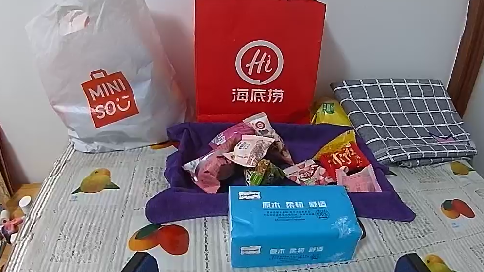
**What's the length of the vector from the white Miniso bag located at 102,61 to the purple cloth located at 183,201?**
266 mm

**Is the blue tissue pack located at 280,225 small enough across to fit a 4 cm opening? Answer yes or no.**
No

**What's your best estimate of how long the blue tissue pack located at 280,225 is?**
152 mm

